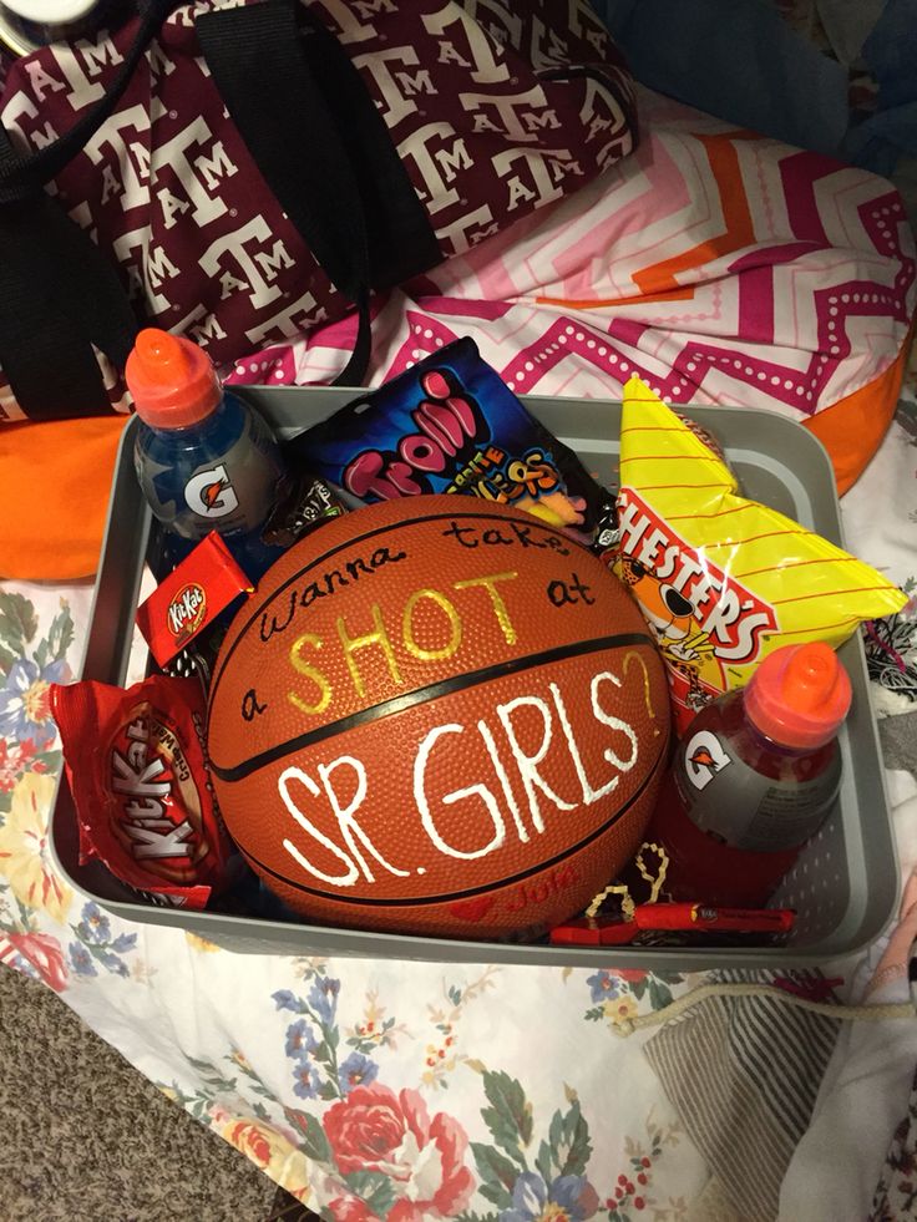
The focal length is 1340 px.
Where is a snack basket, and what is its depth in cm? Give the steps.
Location: (816, 880)
Endpoints: (87, 668), (878, 761)
Span in the image = √((878 - 87)² + (761 - 668)²) = 796 px
Real span ≈ 44.7 cm
Distance from the camera = focal length × real span / span in the image = 1340 × 44.7 / 796 = 75.2 cm
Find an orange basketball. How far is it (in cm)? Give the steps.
Location: (436, 724)
Endpoints: (212, 739), (668, 705)
Span in the image = √((668 - 212)² + (739 - 705)²) = 457 px
Real span ≈ 22.7 cm
Distance from the camera = focal length × real span / span in the image = 1340 × 22.7 / 457 = 66.6 cm
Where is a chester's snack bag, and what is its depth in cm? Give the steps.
Location: (723, 562)
Endpoints: (621, 420), (832, 647)
Span in the image = √((832 - 621)² + (647 - 420)²) = 310 px
Real span ≈ 17.0 cm
Distance from the camera = focal length × real span / span in the image = 1340 × 17.0 / 310 = 73.5 cm
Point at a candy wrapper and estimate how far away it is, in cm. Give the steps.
Location: (451, 444)
Endpoints: (287, 444), (601, 488)
Span in the image = √((601 - 287)² + (488 - 444)²) = 317 px
Real span ≈ 19.1 cm
Distance from the camera = focal length × real span / span in the image = 1340 × 19.1 / 317 = 80.7 cm
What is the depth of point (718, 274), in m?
0.908
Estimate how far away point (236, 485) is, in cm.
76.8
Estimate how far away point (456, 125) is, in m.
0.811
